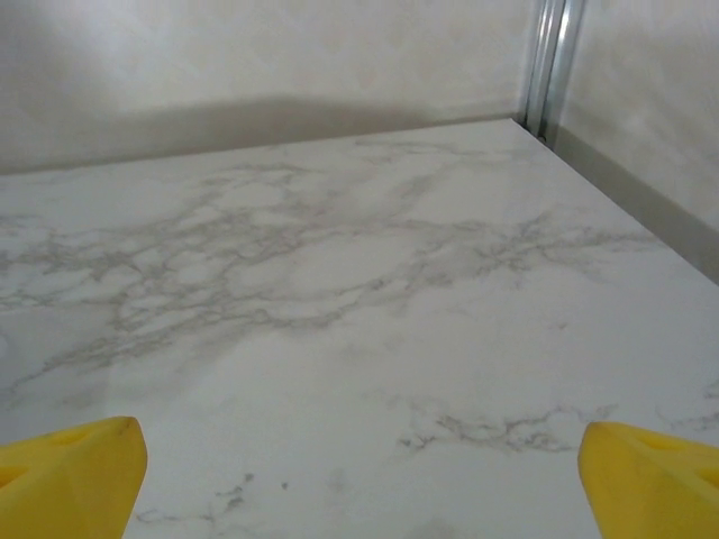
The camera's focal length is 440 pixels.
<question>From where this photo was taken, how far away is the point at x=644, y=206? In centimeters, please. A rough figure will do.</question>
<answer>Roughly 37 cm.</answer>
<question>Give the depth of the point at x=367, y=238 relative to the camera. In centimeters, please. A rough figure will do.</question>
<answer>Around 31 cm.</answer>
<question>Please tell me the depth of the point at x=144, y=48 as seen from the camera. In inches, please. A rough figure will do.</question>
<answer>15 in.</answer>
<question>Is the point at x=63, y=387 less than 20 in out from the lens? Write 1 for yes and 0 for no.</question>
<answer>1</answer>
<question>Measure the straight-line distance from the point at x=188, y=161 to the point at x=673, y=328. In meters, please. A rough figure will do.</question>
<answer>They're about 0.41 m apart.</answer>
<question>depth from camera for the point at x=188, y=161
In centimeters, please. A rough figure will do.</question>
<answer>It's 42 cm away.</answer>
